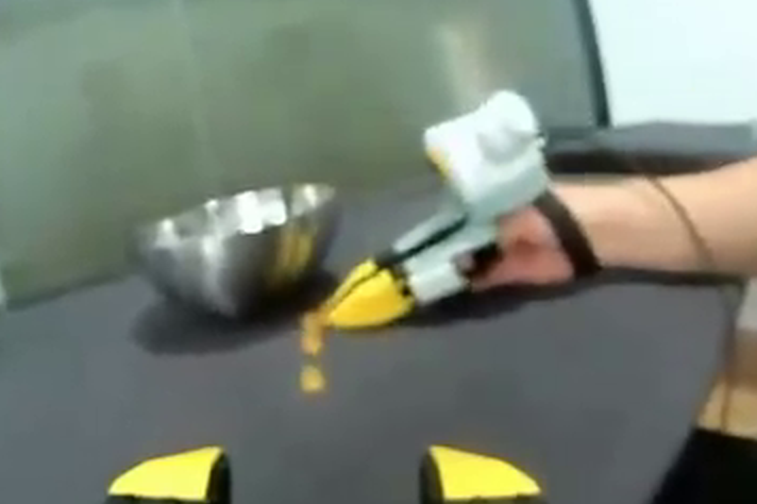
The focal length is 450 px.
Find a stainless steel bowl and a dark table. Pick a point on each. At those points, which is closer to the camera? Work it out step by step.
Stainless steel bowl: at (239, 243), depth ≈ 31.6 cm
Dark table: at (526, 402), depth ≈ 20.6 cm
Compare the depths: 20.6 < 31.6
Closer to the camera: dark table
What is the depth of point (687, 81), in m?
1.071
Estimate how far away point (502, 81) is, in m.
1.073
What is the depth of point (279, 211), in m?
0.476
